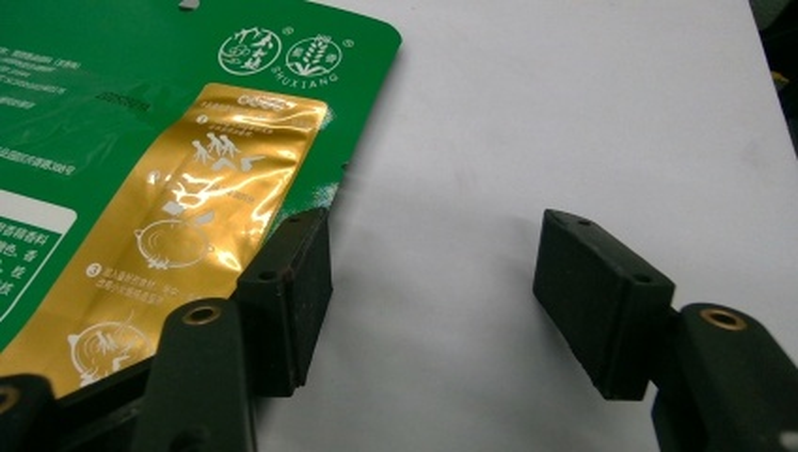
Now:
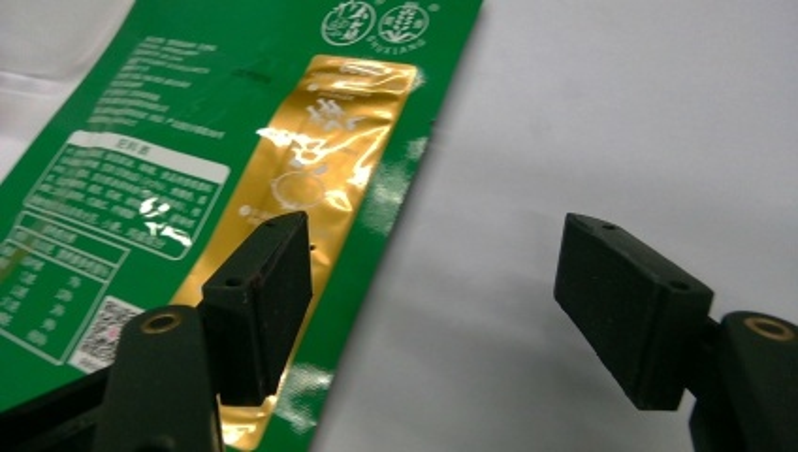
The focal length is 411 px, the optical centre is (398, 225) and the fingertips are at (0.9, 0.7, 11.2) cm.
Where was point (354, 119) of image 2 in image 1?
[251, 158]
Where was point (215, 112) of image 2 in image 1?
[65, 141]
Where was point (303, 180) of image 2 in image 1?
[180, 231]
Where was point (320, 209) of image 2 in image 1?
[201, 269]
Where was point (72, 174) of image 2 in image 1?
out of view
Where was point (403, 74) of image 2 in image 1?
[313, 110]
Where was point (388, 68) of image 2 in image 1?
[295, 103]
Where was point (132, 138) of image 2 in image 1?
out of view
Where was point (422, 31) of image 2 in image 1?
[335, 66]
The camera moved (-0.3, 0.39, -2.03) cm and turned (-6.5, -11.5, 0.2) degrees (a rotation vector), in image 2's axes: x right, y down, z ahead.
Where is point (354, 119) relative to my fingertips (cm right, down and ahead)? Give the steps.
Match in image 1: (251, 158)
Lens distortion: small
With the camera's turn undone = (251, 158) rotated by (6.5, 11.5, -0.2) degrees = (336, 114)
Parallax in x = 336 - 354 = -18 px
Pixels from centre = 336 - 398 = -62 px
Depth = (focal length × move right - pixels from centre × move ahead) / parallax = (411 × (-0.3) - (-62) × (-2.03)) / (-18) = (-123.3 - 125.86) / (-18) = -249.16 / (-18) = 13.8 cm
Right of the camera = (x - centre x) × depth / focal length = (354 - 398) × 13.8 / 411 = -1.5 cm
Down from the camera = (y - centre y) × depth / focal length = (119 - 225) × 13.8 / 411 = -3.6 cm
Offset = (right, down, depth) - fingertips = (-1.5, -3.6, 13.8) - (0.9, 0.7, 11.2) = (-2.4, -4.3, 2.6) cm
Would closing now pinch that exact spot? no
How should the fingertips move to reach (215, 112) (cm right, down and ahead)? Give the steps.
Match in image 1: (65, 141)
Lens distortion: small
With the camera's turn undone = (65, 141) rotated by (6.5, 11.5, -0.2) degrees = (177, 106)
Parallax in x = 177 - 215 = -38 px
Pixels from centre = 177 - 398 = -221 px
Depth = (focal length × move right - pixels from centre × move ahead) / parallax = (411 × (-0.3) - (-221) × (-2.03)) / (-38) = (-123.3 - 448.63) / (-38) = -571.93 / (-38) = 15.1 cm
Right of the camera = (x - centre x) × depth / focal length = (215 - 398) × 15.1 / 411 = -6.7 cm
Down from the camera = (y - centre y) × depth / focal length = (112 - 225) × 15.1 / 411 = -4.2 cm
Offset = (right, down, depth) - fingertips = (-6.7, -4.2, 15.1) - (0.9, 0.7, 11.2) = (-7.6, -4.9, 3.9) cm
Would closing now pinch that exact spot? no
